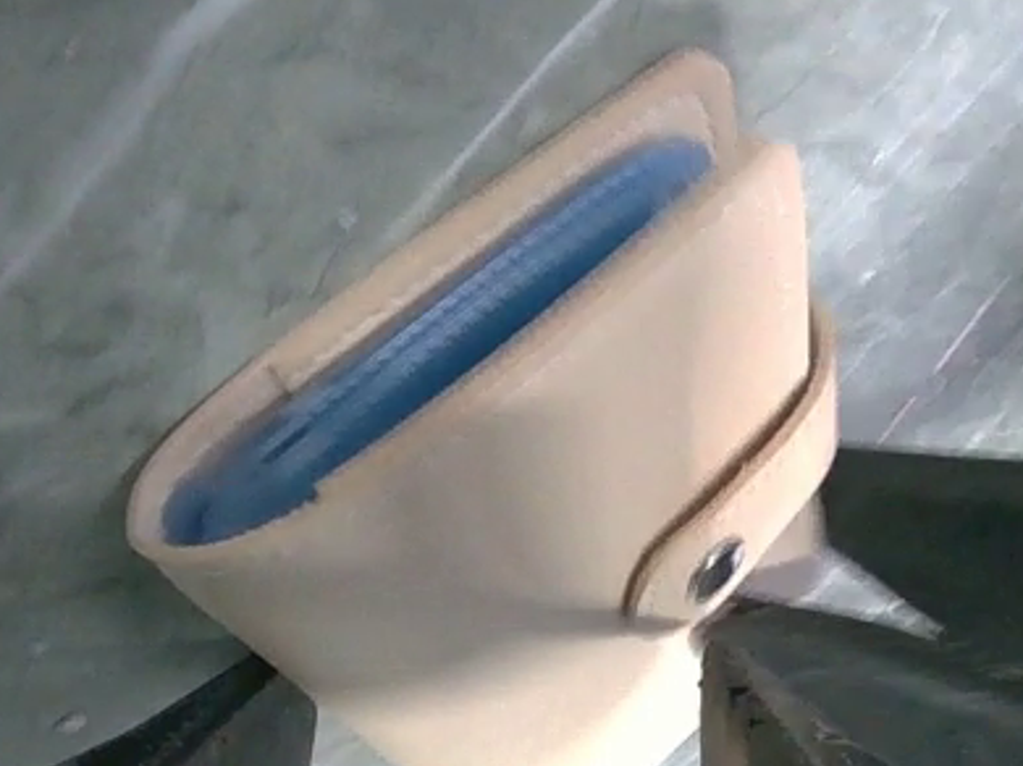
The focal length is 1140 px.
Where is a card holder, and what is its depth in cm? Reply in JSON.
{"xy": [481, 483], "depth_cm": 11.4}
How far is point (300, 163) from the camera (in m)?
0.10
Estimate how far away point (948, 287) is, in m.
0.20
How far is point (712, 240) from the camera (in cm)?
11.3
